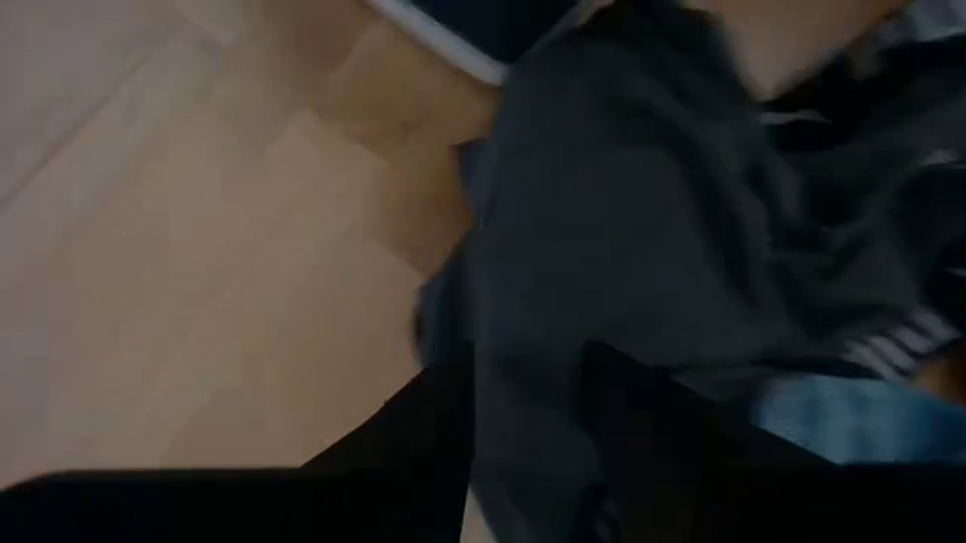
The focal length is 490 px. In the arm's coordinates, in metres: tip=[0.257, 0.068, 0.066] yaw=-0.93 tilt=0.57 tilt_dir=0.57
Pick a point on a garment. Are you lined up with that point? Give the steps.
Garment: at (649, 227)
Going straight down, the gripper lands at: (514, 368)
Offset right in the image ≈ 0.047 m
Offset up in the image ≈ 0.046 m
Image right, in the arm's axes = (cos(yaw), sin(yaw)) = (cos(-0.93), sin(-0.93)) = (0.598, -0.802)
Image up, in the arm's axes = (-sin(yaw), cos(yaw)) = (0.802, 0.598)
Move = offset right × image right + offset up × image up = 0.047 × (0.598, -0.802) + 0.046 × (0.802, 0.598) = (0.065, -0.010) m
Goal = tip + move = (0.257, 0.068) + (0.065, -0.010) = (0.322, 0.058) m
Distance to move = √(0.065² + (-0.010)²) = 0.066 m
Lined up (within 0.02 m)? 0.066 ≥ 0.02, so no
